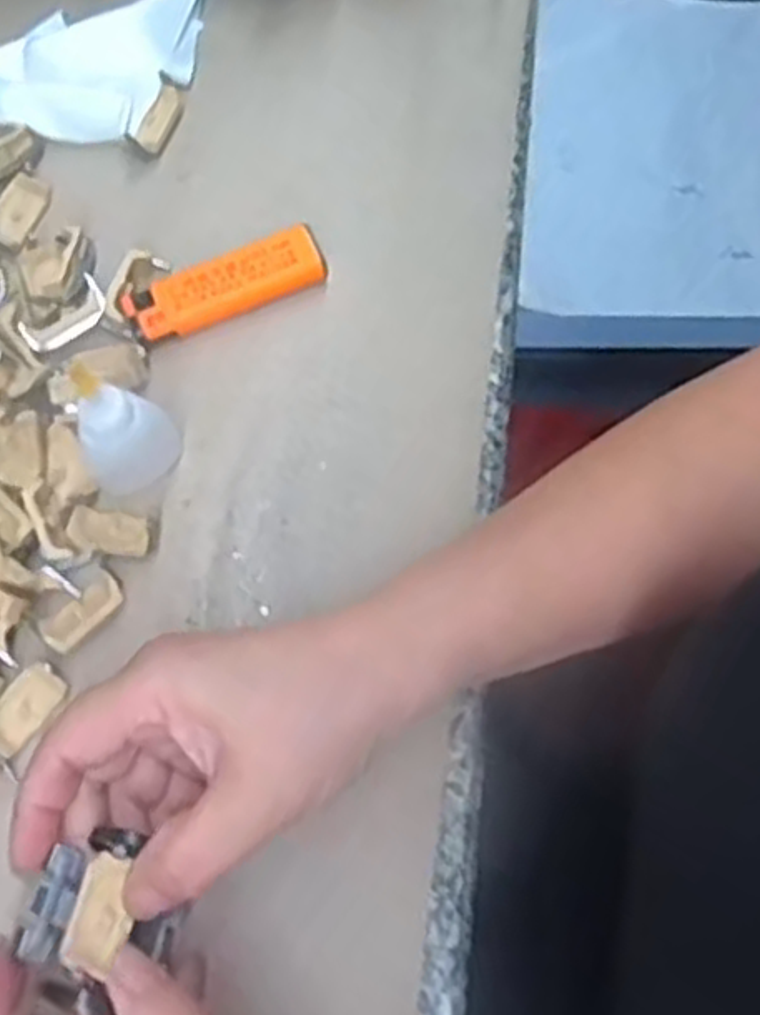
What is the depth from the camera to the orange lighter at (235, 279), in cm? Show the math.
Edges: (128, 324), (320, 249)
Actual span across the line of sight: about 8.2 cm
Span in the image = sqrt((320 - 128)^2 + (324 - 249)^2) = 206 px
Focal length: about 1060 px
Distance = focal length * actual span / span in the image = 1060 * 8.2 / 206 = 42.2 cm
